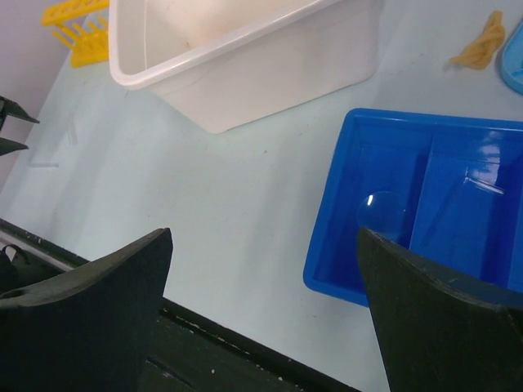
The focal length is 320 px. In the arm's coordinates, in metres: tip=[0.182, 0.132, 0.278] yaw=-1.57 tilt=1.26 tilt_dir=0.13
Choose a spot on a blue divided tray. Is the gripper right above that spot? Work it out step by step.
Blue divided tray: at (391, 153)
Spot straight below the gripper: (346, 280)
Error right in the picture ~ 0.070 m
Error up in the picture ~ 0.152 m
Picture right, in the arm's axes = (cos(yaw), sin(yaw)) = (cos(-1.57), sin(-1.57)) = (0.001, -1.000)
Picture up, in the arm's axes = (-sin(yaw), cos(yaw)) = (1.000, 0.001)
Move = error right * picture right + error up * picture up = 0.070 * (0.001, -1.000) + 0.152 * (1.000, 0.001) = (0.152, -0.070) m
Goal = tip + move = (0.182, 0.132) + (0.152, -0.070) = (0.334, 0.062) m
Length of the move = sqrt(0.152**2 + (-0.070)**2) = 0.167 m
Lined up (within 0.02 m)? 0.167 >= 0.02, so no
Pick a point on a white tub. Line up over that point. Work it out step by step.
White tub: at (231, 63)
Spot straight below the gripper: (346, 280)
Error right in the picture ~ -0.083 m
Error up in the picture ~ 0.226 m
Picture right, in the arm's axes = (cos(yaw), sin(yaw)) = (cos(-1.57), sin(-1.57)) = (0.001, -1.000)
Picture up, in the arm's axes = (-sin(yaw), cos(yaw)) = (1.000, 0.001)
Move = error right * picture right + error up * picture up = -0.083 * (0.001, -1.000) + 0.226 * (1.000, 0.001) = (0.226, 0.083) m
Goal = tip + move = (0.182, 0.132) + (0.226, 0.083) = (0.408, 0.215) m
Length of the move = sqrt(0.226**2 + 0.083**2) = 0.241 m
Lined up already (within 0.02 m)? 0.241 >= 0.02, so no
